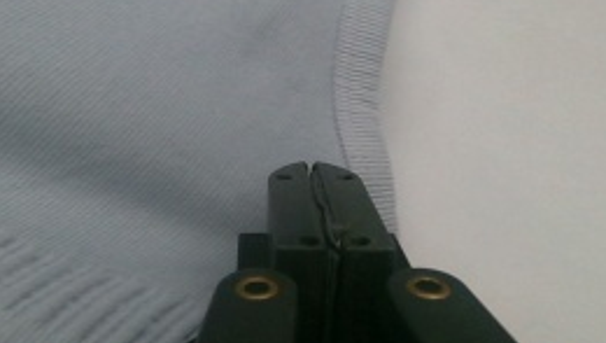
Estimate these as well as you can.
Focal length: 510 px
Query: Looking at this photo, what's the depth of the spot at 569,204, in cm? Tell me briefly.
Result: Depth: 14.8 cm.
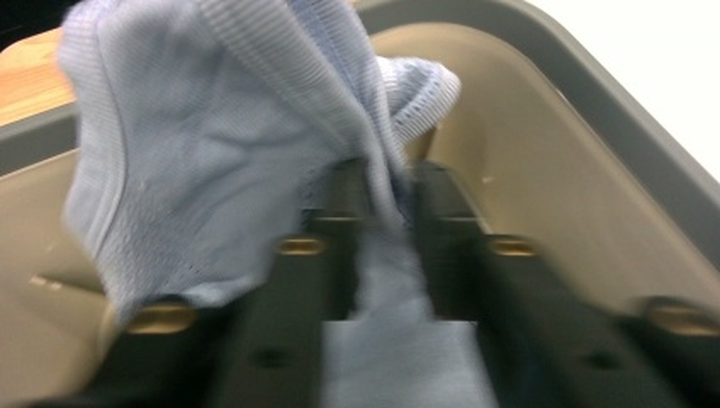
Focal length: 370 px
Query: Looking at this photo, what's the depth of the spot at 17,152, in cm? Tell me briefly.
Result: Depth: 9.8 cm.
